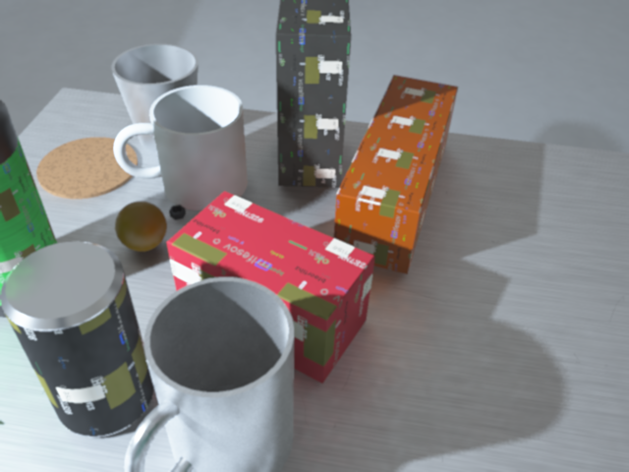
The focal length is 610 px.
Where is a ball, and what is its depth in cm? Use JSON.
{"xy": [141, 225], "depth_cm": 49.7}
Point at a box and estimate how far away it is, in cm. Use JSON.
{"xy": [395, 172], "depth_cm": 50.1}
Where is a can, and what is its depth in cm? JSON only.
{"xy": [81, 335], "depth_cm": 32.8}
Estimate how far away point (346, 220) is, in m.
0.495
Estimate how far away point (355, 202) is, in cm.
47.9
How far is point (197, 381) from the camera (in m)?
0.408
